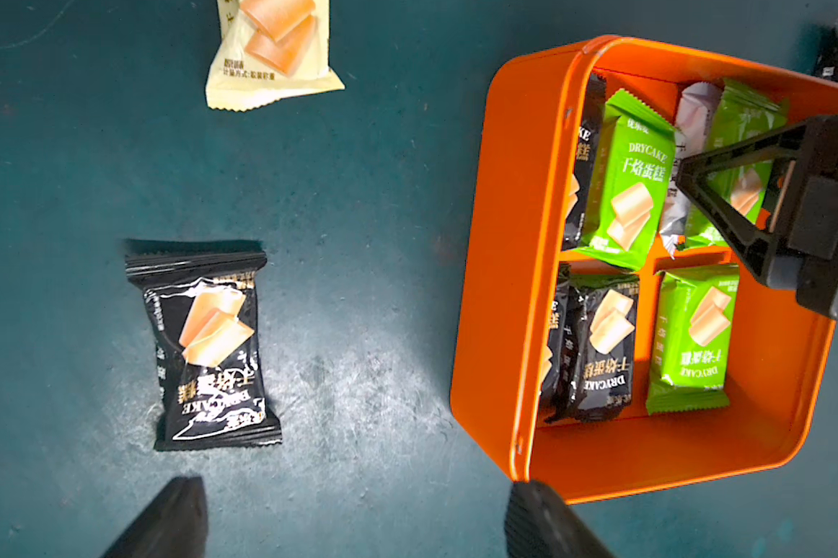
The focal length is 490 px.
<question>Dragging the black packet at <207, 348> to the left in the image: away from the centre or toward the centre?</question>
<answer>Away from the centre</answer>
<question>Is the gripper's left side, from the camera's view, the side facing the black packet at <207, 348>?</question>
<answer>Yes</answer>
